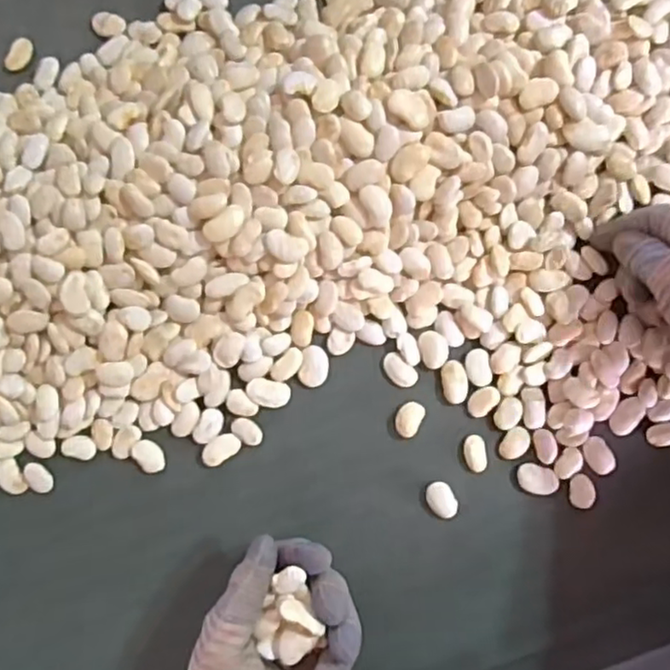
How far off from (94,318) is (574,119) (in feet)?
1.131

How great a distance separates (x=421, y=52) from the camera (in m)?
0.432

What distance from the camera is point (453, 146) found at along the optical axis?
428mm

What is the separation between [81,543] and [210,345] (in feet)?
0.523

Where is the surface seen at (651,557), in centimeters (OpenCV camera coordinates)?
(21.2, 15.0, 43.0)

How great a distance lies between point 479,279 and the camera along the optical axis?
0.440m

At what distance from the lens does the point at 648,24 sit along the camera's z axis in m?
0.444

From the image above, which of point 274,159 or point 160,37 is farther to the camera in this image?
point 160,37

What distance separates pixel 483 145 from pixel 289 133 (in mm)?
130

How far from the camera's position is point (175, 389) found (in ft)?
1.396

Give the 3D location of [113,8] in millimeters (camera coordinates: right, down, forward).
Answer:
(-158, -232, 461)

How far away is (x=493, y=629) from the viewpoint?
0.421m

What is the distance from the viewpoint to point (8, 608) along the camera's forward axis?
425mm

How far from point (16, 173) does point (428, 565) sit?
375mm

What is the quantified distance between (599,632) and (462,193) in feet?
1.007

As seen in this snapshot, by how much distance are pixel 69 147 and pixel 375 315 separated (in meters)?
0.232

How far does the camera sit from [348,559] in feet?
1.382

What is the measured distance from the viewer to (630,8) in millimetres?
446

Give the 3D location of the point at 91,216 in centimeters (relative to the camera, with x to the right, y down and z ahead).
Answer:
(-15.6, -7.6, 41.2)
